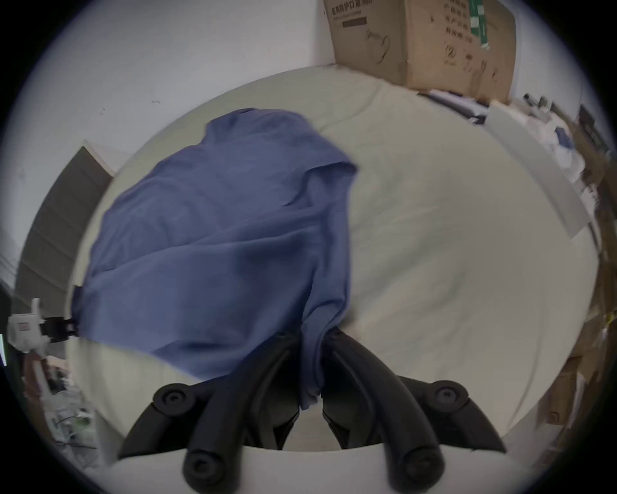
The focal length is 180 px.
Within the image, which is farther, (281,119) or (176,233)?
(281,119)

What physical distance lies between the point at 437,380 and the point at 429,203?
14.3 centimetres

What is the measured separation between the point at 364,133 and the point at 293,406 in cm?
27.6

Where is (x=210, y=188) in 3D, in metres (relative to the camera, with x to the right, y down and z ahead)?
(-0.122, -0.074, 0.200)

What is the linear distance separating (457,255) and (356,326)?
0.10 meters

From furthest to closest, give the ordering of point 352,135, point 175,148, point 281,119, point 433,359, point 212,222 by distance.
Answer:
1. point 175,148
2. point 281,119
3. point 352,135
4. point 212,222
5. point 433,359

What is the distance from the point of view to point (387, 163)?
168 mm

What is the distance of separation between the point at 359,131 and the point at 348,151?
51mm

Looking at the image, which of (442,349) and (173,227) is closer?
(442,349)

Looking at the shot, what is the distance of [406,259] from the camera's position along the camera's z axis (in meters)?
0.12

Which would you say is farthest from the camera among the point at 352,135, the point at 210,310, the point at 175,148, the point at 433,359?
the point at 175,148

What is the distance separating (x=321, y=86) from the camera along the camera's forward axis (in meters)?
0.34

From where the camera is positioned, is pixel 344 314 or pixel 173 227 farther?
pixel 173 227

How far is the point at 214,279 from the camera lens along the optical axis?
14.2cm

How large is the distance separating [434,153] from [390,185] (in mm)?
94

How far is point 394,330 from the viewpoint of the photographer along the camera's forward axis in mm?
103

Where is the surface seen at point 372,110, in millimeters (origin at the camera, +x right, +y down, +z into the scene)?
(105, -222, 232)

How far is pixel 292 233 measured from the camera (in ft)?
0.48

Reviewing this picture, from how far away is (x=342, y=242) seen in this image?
0.14 meters

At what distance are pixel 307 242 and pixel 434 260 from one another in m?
0.10

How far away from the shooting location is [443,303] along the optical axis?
0.10 m

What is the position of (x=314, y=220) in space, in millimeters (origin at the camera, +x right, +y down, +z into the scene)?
(5, -22, 150)

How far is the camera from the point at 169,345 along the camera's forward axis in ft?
0.41
